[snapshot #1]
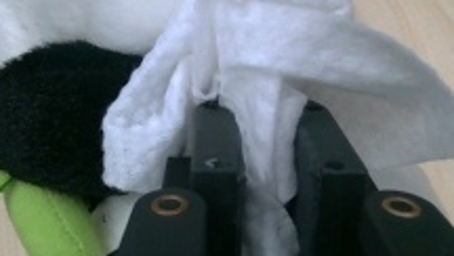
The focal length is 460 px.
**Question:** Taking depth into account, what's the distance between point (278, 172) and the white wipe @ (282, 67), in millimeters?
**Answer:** 23 millimeters

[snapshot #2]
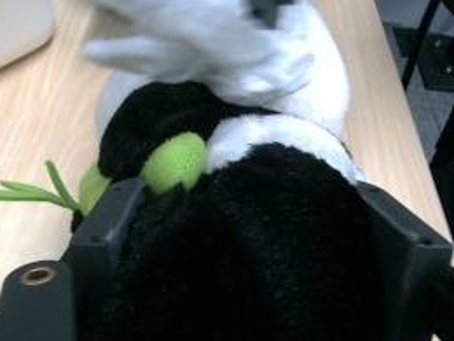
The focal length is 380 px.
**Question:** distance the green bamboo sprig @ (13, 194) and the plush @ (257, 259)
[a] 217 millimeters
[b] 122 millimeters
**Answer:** a

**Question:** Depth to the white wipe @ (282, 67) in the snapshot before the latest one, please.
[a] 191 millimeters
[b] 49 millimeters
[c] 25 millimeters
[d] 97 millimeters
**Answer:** d

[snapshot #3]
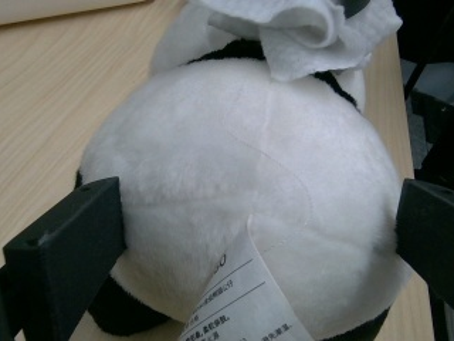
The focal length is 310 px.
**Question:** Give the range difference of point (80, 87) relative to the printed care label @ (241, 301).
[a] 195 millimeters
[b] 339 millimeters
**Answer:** a

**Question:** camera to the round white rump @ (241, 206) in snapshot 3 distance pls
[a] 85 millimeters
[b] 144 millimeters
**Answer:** a

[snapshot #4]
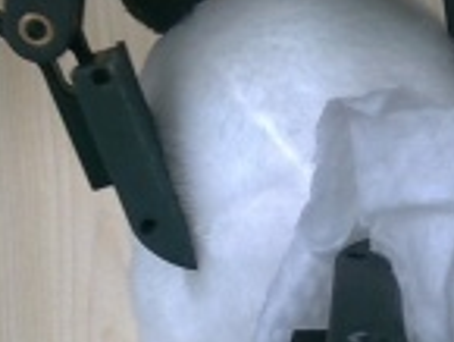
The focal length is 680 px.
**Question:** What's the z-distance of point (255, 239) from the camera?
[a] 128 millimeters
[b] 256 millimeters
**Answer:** a

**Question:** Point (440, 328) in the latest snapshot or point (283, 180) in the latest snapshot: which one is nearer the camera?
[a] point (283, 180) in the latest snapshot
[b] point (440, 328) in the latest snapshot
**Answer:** b

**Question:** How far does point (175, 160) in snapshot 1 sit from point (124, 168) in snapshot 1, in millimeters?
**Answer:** 22 millimeters

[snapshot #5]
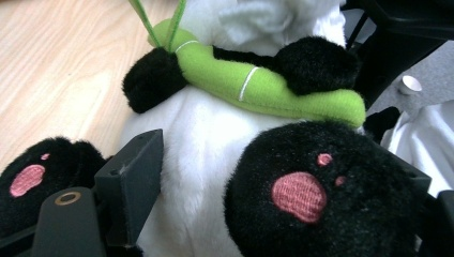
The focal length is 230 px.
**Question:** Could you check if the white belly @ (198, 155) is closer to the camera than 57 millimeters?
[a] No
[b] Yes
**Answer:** a

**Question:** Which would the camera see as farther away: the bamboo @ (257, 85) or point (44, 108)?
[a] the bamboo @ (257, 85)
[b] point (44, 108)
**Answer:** b

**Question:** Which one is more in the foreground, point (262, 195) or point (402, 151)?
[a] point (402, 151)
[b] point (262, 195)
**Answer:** b

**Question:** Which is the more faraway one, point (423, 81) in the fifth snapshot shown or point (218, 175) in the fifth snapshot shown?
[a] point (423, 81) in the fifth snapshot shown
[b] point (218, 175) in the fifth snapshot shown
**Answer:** a

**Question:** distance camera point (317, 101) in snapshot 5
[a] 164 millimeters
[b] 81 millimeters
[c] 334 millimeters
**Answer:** b

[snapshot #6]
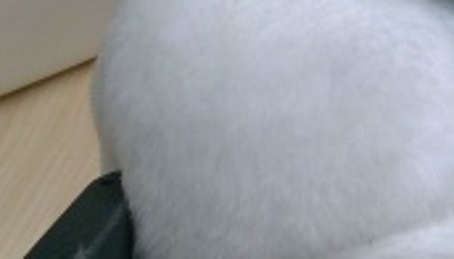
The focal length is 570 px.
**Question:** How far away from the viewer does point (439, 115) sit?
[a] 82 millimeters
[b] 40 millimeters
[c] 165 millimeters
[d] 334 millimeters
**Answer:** a

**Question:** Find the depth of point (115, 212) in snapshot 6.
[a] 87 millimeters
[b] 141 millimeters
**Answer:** a

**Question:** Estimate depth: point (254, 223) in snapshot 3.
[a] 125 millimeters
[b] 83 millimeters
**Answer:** b

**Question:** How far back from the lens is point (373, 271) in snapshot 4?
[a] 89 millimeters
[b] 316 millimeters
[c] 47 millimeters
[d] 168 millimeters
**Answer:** a

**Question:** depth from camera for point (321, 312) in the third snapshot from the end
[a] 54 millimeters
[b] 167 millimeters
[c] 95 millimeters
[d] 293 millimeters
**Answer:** c

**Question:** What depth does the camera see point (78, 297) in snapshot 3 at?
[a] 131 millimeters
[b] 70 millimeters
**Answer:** b

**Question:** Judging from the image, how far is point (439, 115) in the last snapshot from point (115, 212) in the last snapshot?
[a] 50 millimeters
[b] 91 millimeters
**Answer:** a

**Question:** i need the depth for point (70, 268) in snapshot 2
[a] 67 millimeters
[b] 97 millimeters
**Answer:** a

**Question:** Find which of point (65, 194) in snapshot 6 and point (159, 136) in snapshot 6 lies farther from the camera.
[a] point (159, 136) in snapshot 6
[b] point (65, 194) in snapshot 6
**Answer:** b

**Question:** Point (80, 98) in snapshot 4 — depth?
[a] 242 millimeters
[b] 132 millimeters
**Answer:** b

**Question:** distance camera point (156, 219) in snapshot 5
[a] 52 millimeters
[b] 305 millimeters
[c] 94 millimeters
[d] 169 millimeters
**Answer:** c

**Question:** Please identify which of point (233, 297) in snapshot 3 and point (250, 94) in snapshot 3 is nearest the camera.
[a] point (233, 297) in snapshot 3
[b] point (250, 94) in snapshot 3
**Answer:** a

